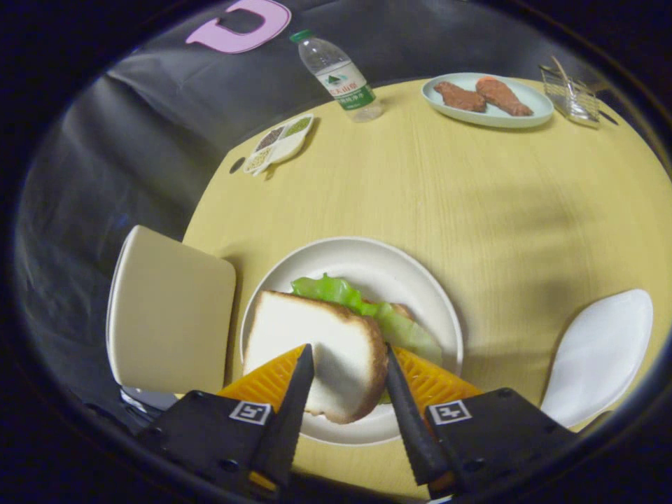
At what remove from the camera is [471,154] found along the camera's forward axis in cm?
20.8

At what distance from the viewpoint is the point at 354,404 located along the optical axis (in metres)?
0.105

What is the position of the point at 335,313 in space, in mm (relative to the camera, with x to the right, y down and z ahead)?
(-1, 45, 140)

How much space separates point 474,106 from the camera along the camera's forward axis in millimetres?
210

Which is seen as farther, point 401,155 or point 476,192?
point 401,155

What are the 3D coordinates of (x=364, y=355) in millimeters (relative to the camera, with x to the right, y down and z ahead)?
(15, 66, 116)

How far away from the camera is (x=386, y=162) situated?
0.864 ft

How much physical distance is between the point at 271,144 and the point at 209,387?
50.1cm

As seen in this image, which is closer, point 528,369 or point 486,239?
point 528,369

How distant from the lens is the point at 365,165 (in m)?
0.278

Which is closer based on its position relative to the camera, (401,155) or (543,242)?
(543,242)

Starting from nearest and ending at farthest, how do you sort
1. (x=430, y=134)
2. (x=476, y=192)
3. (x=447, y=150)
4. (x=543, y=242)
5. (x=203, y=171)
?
(x=543, y=242) → (x=476, y=192) → (x=447, y=150) → (x=430, y=134) → (x=203, y=171)

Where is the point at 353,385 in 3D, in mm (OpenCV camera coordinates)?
(8, 88, 111)

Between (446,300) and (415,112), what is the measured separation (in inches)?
13.36

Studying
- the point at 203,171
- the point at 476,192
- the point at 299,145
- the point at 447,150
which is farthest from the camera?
the point at 203,171

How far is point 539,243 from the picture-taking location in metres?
0.139

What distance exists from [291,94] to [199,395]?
737 millimetres

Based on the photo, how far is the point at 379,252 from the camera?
183 mm

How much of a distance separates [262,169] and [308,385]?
0.390m

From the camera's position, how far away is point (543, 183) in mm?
152

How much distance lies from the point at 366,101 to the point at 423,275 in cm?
31.9

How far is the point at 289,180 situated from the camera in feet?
1.143

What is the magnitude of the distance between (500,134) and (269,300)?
0.340m
